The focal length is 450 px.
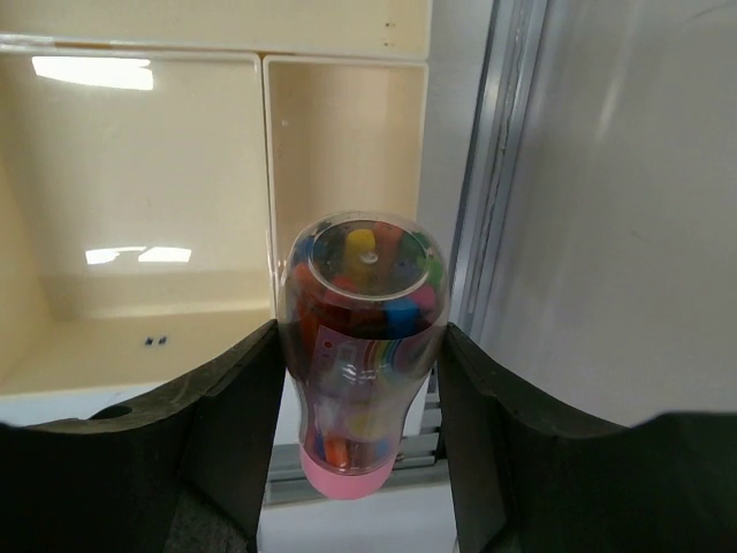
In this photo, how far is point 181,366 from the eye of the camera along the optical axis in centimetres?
25.4

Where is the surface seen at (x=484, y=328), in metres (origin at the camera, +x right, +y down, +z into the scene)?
(0.088, 0.046, 0.376)

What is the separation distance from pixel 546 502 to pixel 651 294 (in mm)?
191

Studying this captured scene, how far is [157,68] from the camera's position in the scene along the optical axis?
242mm

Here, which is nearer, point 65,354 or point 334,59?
point 334,59

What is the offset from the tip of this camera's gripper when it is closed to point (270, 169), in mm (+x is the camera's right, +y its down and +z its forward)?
(-45, -67, 61)

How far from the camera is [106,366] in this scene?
9.88 inches

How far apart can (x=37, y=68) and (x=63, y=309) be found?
14.2cm

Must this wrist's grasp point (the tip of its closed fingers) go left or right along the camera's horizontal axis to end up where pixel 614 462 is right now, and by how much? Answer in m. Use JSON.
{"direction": "right", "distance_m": 0.028}

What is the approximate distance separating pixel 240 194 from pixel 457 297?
7.07 inches

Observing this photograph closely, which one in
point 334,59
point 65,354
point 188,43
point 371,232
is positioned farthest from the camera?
point 65,354

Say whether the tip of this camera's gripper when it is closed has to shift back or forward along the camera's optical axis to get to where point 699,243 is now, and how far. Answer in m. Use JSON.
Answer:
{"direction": "forward", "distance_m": 0.039}

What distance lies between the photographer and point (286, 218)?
28.9 cm

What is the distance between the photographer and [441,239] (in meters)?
0.326

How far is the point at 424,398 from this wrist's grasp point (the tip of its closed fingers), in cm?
25.6

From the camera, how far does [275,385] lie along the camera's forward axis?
13.1 centimetres

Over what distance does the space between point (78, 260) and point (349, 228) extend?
0.227 meters

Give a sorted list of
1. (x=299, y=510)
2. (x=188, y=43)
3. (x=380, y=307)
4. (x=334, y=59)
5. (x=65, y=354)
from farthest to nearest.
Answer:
(x=299, y=510)
(x=65, y=354)
(x=188, y=43)
(x=334, y=59)
(x=380, y=307)

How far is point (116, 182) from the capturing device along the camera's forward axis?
262 mm

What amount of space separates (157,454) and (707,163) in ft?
0.717

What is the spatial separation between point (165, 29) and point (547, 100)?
0.749 ft

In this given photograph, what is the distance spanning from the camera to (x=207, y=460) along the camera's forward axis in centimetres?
8.2

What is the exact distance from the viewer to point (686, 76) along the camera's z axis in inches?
7.64

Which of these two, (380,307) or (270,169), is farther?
(270,169)

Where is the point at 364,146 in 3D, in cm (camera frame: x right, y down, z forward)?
(-0.9, -7.8, 28.0)

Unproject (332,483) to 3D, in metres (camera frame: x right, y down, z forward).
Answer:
(-0.017, 0.078, 0.168)
